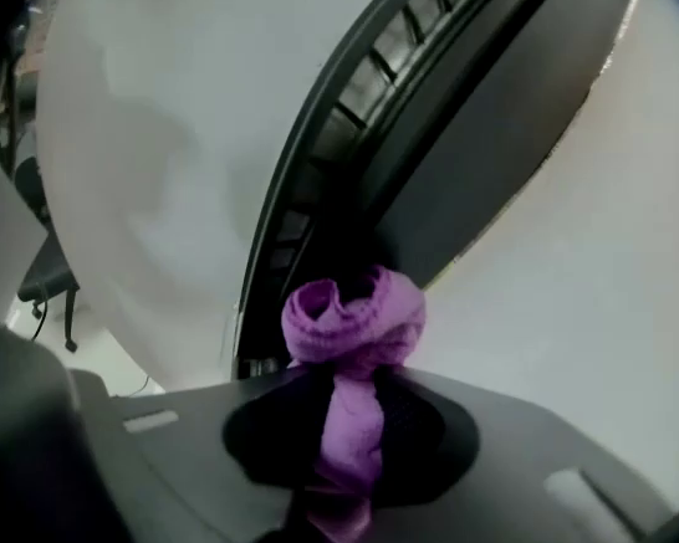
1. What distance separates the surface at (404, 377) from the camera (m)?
Around 0.07 meters.
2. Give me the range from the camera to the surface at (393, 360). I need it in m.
Roughly 0.09 meters.
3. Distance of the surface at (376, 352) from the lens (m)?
It's 0.09 meters away.
